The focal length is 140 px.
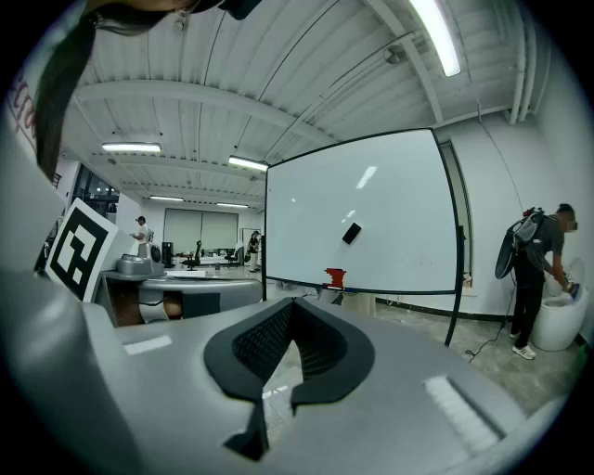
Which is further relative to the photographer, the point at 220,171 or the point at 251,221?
the point at 251,221

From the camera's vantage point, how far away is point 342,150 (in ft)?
2.210

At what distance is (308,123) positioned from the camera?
162.7cm

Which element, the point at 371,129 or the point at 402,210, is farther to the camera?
the point at 371,129

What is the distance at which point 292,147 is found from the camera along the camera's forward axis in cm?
211.9

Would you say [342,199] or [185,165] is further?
[185,165]

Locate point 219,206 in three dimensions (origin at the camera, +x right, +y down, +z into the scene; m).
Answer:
(-2.453, -0.905, 4.036)

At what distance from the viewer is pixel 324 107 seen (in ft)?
4.389

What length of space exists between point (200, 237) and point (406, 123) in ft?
18.239

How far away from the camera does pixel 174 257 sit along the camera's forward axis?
3.958m

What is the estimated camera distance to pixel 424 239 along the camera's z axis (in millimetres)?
481

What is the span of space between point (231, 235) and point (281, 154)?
3.030 m

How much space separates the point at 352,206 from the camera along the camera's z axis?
65.7 centimetres

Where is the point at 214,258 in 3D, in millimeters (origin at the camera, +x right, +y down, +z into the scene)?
(-2662, 751, 4109)

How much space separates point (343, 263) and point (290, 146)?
86.17 inches

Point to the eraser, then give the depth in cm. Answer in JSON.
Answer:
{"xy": [352, 233], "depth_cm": 65.2}

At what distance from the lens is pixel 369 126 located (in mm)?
1543

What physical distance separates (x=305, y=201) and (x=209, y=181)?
3815 millimetres
